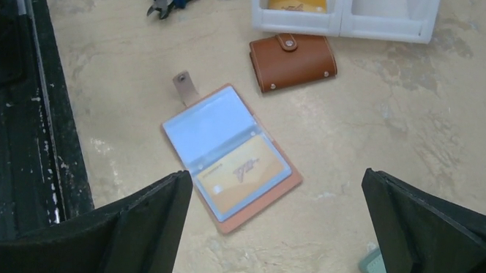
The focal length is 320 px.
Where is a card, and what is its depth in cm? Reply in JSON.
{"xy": [249, 170], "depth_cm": 35.9}
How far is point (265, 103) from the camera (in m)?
0.412
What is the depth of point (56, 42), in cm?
46.5
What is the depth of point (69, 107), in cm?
41.2
